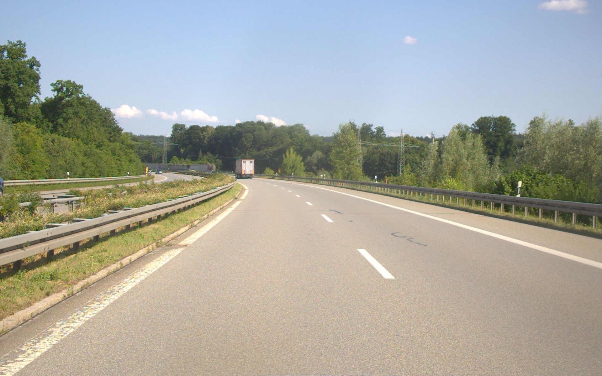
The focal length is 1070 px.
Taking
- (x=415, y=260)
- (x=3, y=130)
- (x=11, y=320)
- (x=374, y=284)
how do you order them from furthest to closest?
(x=3, y=130) → (x=415, y=260) → (x=374, y=284) → (x=11, y=320)

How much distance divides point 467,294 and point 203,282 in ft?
12.1

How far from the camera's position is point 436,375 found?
8.26 meters

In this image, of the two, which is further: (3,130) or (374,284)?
(3,130)

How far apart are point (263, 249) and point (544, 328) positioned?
11041 millimetres

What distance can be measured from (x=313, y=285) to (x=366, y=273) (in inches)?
80.0

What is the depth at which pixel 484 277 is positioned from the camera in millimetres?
15831

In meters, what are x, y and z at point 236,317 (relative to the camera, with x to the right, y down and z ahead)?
(-0.65, 1.39, 11.29)

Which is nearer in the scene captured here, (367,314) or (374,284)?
(367,314)

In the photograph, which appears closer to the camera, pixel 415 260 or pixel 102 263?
pixel 102 263

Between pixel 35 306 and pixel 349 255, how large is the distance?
927 cm

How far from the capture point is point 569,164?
52898 mm

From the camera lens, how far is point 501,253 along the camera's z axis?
20344 millimetres

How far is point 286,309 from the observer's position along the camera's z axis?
12087 mm

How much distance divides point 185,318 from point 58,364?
2.74 m

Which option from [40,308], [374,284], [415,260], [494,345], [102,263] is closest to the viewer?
[494,345]

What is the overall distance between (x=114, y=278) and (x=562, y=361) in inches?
321

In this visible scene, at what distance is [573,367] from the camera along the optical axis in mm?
8561

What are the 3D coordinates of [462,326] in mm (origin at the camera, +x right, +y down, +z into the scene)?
(1638, 1416, 10796)

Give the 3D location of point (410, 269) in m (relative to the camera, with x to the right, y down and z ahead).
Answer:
(1.78, 1.35, 17.12)

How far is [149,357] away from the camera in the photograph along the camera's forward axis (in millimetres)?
8830

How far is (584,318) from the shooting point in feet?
37.5

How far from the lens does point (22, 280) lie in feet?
43.3
